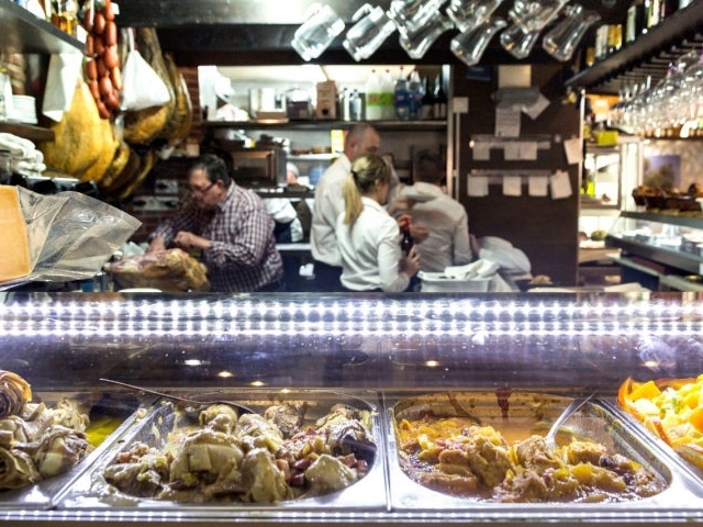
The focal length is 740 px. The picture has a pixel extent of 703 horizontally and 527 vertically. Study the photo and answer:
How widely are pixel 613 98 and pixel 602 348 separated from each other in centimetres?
739

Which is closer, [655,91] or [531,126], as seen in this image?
[655,91]

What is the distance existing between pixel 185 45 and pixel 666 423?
17.4 ft

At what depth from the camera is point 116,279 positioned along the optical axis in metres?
3.77

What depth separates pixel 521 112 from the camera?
6521 mm

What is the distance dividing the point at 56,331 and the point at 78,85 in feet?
8.50

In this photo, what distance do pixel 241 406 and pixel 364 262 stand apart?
8.88 ft

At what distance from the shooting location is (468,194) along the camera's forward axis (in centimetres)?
669

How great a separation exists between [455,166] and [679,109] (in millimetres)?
2526

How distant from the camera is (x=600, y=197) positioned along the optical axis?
863 cm

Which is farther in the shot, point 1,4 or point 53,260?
point 1,4

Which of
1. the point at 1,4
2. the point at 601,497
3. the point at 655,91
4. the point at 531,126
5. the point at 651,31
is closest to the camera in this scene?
the point at 601,497

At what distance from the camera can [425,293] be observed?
7.13 feet

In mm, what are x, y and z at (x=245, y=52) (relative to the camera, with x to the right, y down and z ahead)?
(-907, -1809, 6340)

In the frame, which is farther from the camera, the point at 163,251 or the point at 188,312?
the point at 163,251

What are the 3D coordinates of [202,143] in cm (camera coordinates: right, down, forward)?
(-138, -111, 684)

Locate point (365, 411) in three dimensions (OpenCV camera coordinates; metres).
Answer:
(0.03, 0.36, 1.79)

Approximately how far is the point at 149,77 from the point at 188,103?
0.81 metres

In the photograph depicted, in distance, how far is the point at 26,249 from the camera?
4.38 feet

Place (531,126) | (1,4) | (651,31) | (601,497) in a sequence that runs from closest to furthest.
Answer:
1. (601,497)
2. (1,4)
3. (651,31)
4. (531,126)

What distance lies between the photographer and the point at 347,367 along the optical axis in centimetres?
191

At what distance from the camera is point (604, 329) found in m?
1.95

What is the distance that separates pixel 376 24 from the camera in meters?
3.82
